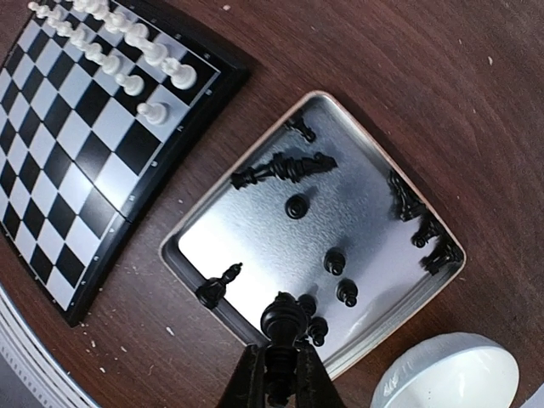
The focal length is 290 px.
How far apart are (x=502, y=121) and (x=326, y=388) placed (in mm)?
239

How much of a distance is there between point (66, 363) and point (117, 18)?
0.364 m

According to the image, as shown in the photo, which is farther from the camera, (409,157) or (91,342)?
(91,342)

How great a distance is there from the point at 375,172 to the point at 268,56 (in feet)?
0.377

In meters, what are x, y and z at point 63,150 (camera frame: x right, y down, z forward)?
(-0.183, -0.045, 0.199)

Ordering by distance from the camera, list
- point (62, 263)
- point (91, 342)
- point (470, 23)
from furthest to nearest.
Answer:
point (91, 342) > point (62, 263) > point (470, 23)

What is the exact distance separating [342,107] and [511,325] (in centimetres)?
25.2

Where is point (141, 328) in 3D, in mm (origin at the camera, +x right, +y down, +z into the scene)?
(-120, 113, 222)

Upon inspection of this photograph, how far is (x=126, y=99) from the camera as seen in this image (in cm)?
19.0

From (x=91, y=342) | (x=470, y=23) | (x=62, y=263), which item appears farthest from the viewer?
(x=91, y=342)

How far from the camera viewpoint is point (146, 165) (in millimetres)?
193

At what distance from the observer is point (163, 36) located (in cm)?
18.4

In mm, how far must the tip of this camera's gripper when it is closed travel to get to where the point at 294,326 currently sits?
15

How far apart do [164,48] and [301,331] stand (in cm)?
20.4

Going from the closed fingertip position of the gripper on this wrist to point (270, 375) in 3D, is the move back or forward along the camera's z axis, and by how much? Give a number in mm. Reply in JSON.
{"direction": "back", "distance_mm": 18}

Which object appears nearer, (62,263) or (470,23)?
(470,23)

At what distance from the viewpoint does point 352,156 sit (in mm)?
195

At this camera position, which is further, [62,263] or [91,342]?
[91,342]

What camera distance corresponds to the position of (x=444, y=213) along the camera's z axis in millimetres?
192

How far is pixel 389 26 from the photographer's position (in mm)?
185

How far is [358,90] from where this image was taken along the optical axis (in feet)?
0.628

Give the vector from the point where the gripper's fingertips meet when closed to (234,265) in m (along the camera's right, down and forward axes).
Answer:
(-0.033, -0.008, 0.115)

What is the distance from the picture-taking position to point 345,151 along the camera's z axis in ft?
0.639

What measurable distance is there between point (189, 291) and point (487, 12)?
14.10 inches

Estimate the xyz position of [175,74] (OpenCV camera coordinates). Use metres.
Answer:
(-0.063, -0.080, 0.162)

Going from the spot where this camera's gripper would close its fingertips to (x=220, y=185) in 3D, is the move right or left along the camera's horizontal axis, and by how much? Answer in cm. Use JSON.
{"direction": "left", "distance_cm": 4.1}

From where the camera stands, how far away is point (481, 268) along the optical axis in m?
0.191
